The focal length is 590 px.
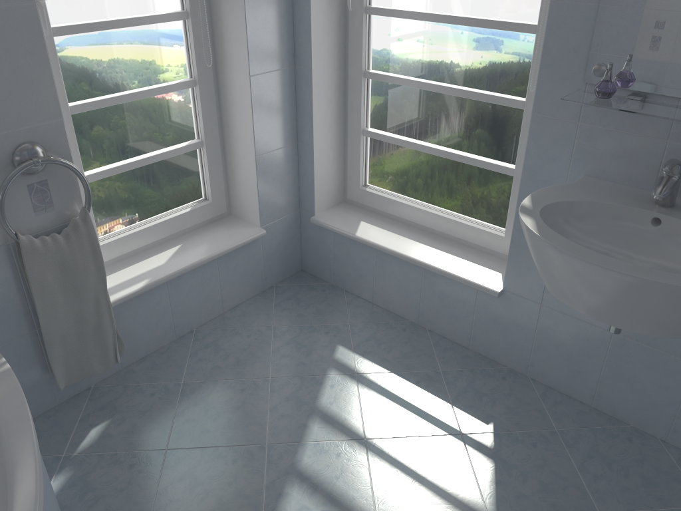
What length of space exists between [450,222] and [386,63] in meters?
0.71

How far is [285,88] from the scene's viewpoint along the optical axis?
2488mm

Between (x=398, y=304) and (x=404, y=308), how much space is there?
0.11 feet

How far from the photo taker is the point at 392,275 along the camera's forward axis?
2567 millimetres

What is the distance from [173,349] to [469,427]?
121 centimetres

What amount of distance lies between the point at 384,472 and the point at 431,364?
57 cm

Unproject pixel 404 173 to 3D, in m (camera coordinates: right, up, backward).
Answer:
(0.28, 0.36, -2.59)

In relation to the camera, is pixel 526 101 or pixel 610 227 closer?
pixel 610 227

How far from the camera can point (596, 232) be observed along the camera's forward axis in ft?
5.58

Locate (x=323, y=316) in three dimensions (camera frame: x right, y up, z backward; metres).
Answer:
(-0.08, -0.27, -2.63)

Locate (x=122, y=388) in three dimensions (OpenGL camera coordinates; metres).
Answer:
(-0.82, -0.50, -2.22)

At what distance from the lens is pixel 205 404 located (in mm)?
2150

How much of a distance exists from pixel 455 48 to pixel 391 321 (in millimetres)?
1150

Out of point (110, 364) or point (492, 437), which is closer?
point (492, 437)

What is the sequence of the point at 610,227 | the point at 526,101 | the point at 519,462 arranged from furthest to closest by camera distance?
the point at 526,101 > the point at 519,462 > the point at 610,227

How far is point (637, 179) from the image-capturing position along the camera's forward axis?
1.74 m

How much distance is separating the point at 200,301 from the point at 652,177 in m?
1.76

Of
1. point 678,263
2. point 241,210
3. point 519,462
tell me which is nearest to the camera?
point 678,263

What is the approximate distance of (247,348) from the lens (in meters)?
2.43

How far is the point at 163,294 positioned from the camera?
2.35m

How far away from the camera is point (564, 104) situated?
5.91 ft

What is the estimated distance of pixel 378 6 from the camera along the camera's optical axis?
7.72 ft

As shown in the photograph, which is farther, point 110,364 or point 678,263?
point 110,364
